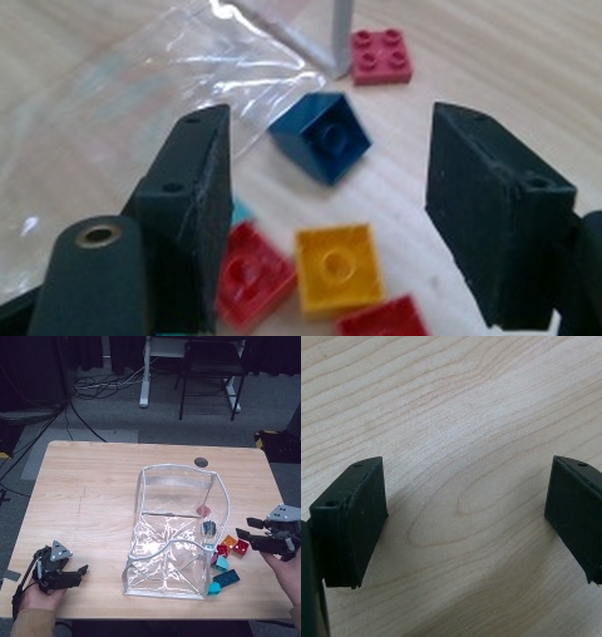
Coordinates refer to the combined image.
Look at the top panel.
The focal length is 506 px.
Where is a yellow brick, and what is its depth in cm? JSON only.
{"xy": [337, 268], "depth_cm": 20.1}
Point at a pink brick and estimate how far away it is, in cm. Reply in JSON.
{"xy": [382, 56], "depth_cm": 27.8}
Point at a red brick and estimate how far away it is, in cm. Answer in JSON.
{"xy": [249, 274], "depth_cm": 20.0}
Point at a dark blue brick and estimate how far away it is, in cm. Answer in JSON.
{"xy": [324, 135], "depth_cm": 23.0}
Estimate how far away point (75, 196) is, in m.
0.24
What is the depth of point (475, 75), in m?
0.28
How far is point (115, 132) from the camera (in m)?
0.26
